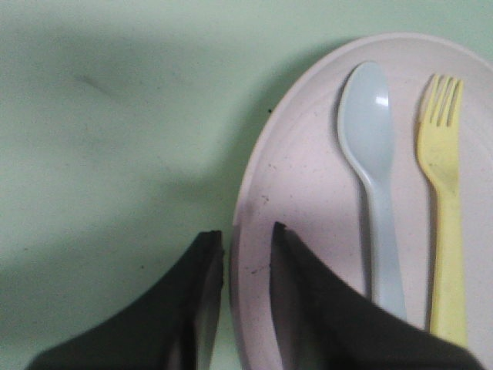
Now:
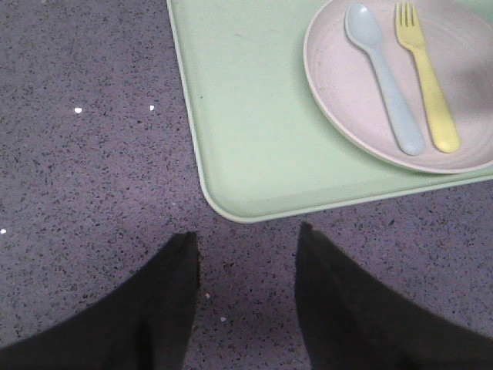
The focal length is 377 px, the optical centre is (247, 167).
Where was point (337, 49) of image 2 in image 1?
[308, 162]
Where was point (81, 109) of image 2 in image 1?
out of view
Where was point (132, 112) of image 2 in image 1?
out of view
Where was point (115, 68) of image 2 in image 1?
out of view
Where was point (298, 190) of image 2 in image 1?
out of view
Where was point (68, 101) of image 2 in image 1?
out of view
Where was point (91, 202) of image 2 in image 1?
out of view
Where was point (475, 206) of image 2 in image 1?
out of view
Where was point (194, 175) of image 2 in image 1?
out of view
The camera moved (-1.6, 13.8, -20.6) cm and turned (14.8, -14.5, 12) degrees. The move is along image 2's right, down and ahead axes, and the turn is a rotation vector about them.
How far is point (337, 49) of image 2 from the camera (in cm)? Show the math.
Match in image 1: (308, 162)
Lens distortion: small
With the camera's turn undone = (308, 162) rotated by (-14.8, 14.5, -12) degrees = (424, 240)
Shift in y = 240 − 49 = 191 px
Pixels from centre = 240 − 167 = 73 px
Depth = (focal length × move down − pixels from centre × move ahead) ÷ shift = (377 × 13.8 − 73 × (-20.6)) ÷ 191 = (5202.6 − (-1503.8)) ÷ 191 = 6706.4 ÷ 191 = 35.1 cm
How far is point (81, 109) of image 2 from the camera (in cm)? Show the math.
Match in image 1: out of view, so can't triangulate
Estimated depth ≈ 30.6 cm
